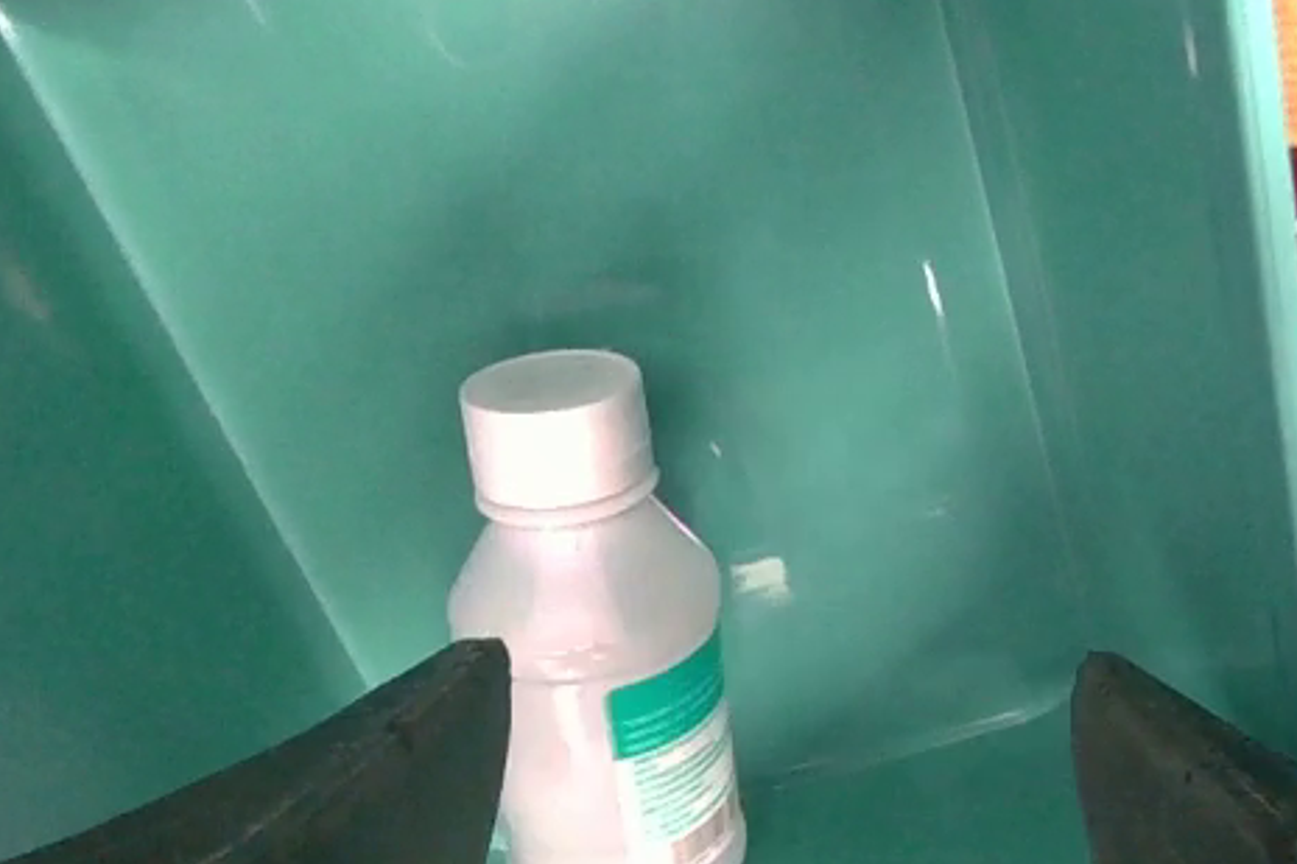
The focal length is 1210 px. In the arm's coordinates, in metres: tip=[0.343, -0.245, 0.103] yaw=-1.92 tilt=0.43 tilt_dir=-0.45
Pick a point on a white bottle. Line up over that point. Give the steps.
White bottle: pixel (591, 580)
Going straight down, the gripper lands at: (769, 436)
Error right in the image ≈ -0.026 m
Error up in the image ≈ 0.001 m
Image right, in the arm's axes = (cos(yaw), sin(yaw)) = (cos(-1.92), sin(-1.92)) = (-0.342, -0.940)
Image up, in the arm's axes = (-sin(yaw), cos(yaw)) = (0.940, -0.342)
Move = error right × image right + error up × image up = -0.026 × (-0.342, -0.940) + 0.001 × (0.940, -0.342) = (0.010, 0.024) m
New position = tip + move = (0.343, -0.245) + (0.010, 0.024) = (0.353, -0.221) m
Length of the move = √(0.010² + 0.024²) = 0.026 m
Lined up to begin with (within 0.02 m)? 0.026 ≥ 0.02, so no
